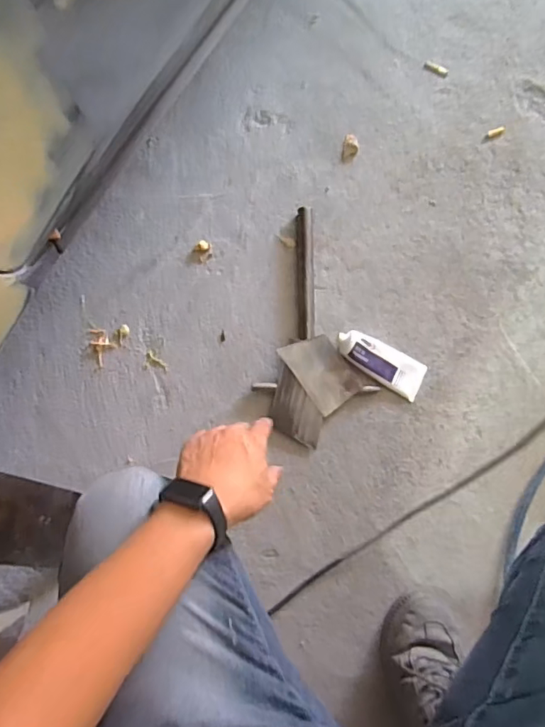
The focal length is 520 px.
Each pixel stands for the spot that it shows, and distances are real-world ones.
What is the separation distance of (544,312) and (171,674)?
0.72 m

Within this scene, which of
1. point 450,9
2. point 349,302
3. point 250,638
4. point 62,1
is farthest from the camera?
point 450,9

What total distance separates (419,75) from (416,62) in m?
0.02

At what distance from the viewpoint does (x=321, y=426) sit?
0.73 metres

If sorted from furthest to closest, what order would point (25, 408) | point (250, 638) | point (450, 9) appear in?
1. point (450, 9)
2. point (25, 408)
3. point (250, 638)

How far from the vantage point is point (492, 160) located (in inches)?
33.24

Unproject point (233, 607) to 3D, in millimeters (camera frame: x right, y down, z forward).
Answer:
(-33, 210, 448)

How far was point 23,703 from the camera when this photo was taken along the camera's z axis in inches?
12.26

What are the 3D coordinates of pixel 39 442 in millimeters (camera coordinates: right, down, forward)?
(-315, 107, 702)

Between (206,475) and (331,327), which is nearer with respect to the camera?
(206,475)

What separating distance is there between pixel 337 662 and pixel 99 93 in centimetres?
70.0

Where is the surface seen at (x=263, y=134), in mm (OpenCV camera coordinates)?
(-14, -360, 818)

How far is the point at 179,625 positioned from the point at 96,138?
0.42 meters

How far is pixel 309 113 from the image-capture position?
836 mm

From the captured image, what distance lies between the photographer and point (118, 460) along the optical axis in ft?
2.31

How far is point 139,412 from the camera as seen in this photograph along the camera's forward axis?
720mm

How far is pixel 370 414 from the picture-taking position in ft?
2.45

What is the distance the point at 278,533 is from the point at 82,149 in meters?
0.52

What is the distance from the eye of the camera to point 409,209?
81.7 centimetres

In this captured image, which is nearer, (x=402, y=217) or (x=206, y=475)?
(x=206, y=475)

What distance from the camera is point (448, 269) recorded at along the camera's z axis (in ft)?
2.63

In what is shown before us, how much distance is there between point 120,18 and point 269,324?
1.430ft

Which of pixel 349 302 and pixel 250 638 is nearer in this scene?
pixel 250 638
